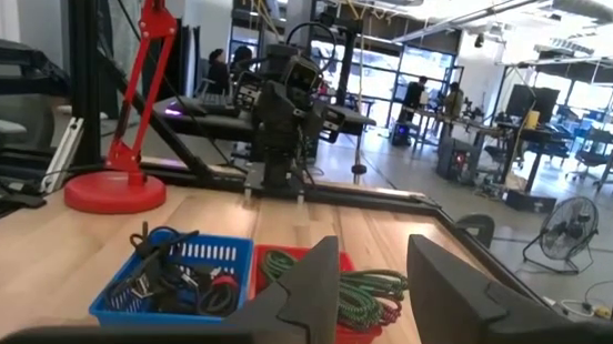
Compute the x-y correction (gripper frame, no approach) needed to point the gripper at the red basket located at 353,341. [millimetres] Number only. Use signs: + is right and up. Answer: (-1, -170)
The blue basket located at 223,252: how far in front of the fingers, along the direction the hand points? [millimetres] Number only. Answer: 272
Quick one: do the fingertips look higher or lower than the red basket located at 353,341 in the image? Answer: higher
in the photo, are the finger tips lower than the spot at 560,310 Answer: no
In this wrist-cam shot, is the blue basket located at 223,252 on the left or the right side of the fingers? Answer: left
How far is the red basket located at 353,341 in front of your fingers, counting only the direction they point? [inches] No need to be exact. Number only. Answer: 6
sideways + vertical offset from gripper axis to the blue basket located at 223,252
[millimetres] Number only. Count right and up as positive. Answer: (-149, -161)
